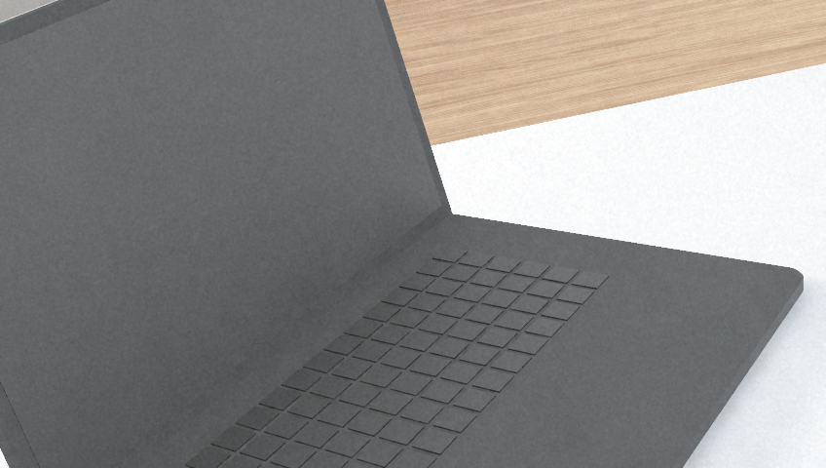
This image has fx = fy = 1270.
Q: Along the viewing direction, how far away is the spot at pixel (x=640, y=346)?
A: 26.0 inches
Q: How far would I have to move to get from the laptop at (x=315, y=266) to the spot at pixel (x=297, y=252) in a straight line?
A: 0.7 inches
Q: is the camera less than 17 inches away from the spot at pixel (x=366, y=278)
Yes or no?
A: no
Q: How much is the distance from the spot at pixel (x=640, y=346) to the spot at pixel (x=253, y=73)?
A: 10.1 inches
